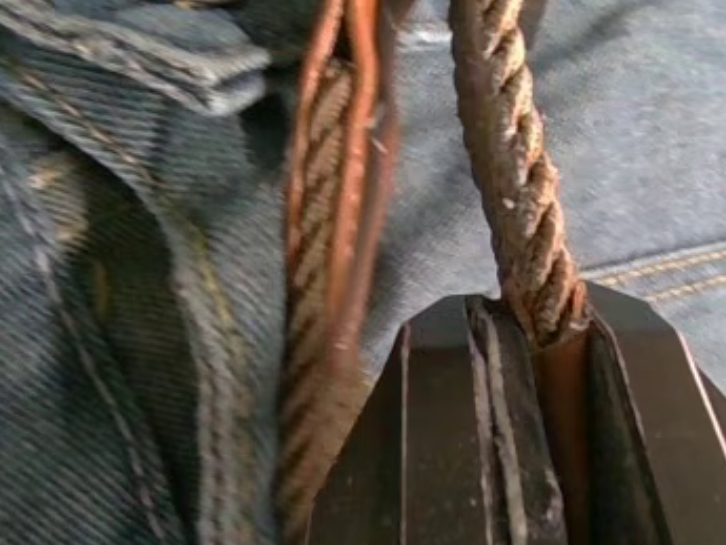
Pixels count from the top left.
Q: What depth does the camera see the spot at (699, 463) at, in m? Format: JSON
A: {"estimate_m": 0.061}
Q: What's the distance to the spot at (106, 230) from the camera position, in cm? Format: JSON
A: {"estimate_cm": 12.5}
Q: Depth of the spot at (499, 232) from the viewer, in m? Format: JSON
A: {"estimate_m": 0.083}
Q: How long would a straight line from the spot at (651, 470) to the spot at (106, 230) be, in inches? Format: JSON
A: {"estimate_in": 3.5}
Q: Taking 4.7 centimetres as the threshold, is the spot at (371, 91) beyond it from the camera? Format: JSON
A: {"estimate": true}
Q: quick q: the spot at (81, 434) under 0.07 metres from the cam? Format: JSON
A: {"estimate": false}
